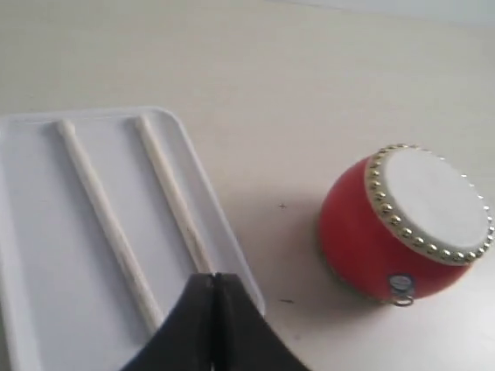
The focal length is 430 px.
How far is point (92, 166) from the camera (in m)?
0.405
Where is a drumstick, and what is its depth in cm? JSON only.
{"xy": [149, 310], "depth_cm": 34.2}
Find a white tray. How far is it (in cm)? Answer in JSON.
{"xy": [76, 327], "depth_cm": 31.8}
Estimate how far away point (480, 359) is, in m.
0.418
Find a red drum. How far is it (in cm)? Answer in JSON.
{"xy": [404, 223], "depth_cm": 34.3}
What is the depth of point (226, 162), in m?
0.463
